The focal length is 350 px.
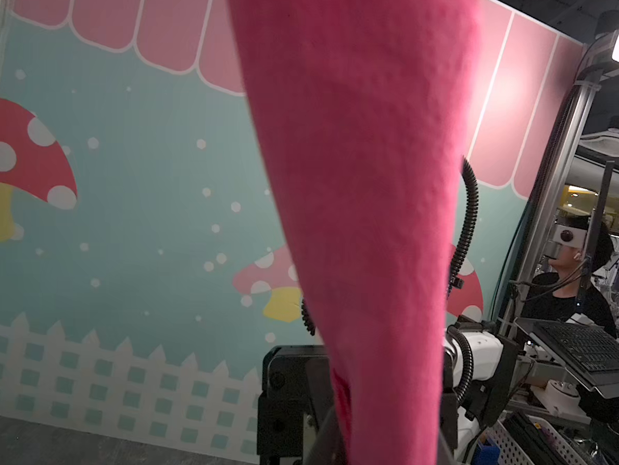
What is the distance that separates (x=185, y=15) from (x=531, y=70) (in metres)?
0.650

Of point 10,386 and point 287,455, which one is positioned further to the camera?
point 10,386

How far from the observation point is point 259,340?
731mm

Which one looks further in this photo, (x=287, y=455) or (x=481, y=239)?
(x=481, y=239)

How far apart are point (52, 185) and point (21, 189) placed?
50 millimetres

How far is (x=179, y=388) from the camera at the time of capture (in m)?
0.759

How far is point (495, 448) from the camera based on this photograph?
2.481 feet

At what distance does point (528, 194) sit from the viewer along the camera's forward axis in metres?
0.651

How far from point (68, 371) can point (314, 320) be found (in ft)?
2.825

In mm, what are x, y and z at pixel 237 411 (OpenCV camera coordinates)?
(-137, 339, 758)

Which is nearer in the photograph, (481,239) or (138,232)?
(481,239)

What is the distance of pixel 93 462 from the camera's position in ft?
2.218

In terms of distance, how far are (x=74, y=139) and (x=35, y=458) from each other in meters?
0.492

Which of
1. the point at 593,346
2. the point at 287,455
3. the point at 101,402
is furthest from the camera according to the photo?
the point at 101,402

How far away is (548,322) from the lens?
65.7 centimetres

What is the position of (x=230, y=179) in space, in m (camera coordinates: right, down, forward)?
(-0.137, -0.092, 0.689)

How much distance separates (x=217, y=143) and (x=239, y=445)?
56.8 centimetres

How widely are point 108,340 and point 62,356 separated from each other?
85 mm

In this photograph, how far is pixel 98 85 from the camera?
2.254 ft

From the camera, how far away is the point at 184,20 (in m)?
0.657

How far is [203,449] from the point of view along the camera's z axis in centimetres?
77.5

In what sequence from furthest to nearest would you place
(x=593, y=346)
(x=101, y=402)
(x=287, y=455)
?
(x=101, y=402), (x=593, y=346), (x=287, y=455)

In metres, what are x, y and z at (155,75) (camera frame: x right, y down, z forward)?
(-0.259, -0.257, 0.675)
